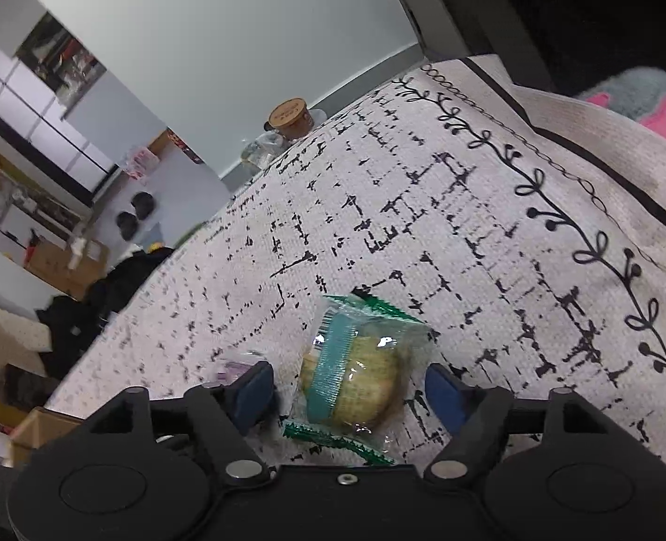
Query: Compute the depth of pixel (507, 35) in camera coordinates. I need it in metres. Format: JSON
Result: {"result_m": 0.144}
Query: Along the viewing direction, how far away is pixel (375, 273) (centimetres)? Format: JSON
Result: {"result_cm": 19.2}
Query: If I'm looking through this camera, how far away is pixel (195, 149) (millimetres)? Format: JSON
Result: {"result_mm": 1150}
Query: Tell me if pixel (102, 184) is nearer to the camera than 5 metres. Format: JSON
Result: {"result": true}
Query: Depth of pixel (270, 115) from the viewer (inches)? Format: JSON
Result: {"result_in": 45.5}
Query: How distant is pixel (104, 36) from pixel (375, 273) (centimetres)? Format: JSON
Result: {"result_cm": 118.6}
